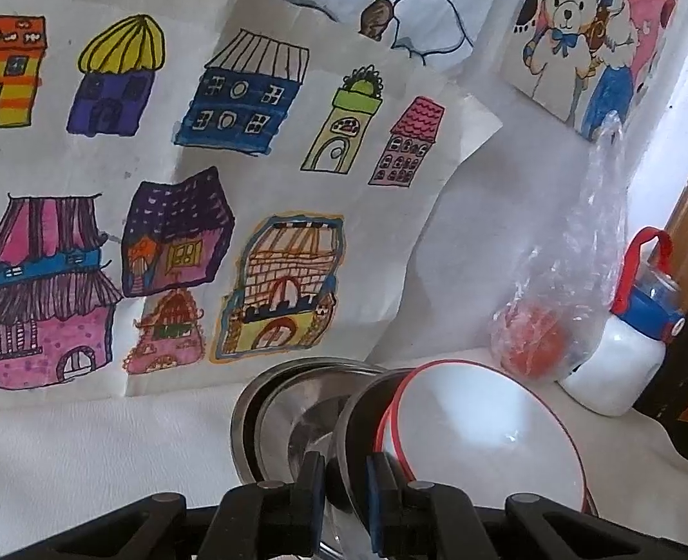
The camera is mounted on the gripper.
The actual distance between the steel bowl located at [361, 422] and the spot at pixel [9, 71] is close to 0.199 m.
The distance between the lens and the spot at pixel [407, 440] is 0.169 m.
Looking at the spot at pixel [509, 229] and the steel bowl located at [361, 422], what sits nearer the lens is the steel bowl located at [361, 422].
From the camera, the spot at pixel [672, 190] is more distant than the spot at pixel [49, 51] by 0.334 m.
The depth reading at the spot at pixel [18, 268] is 0.190 m.
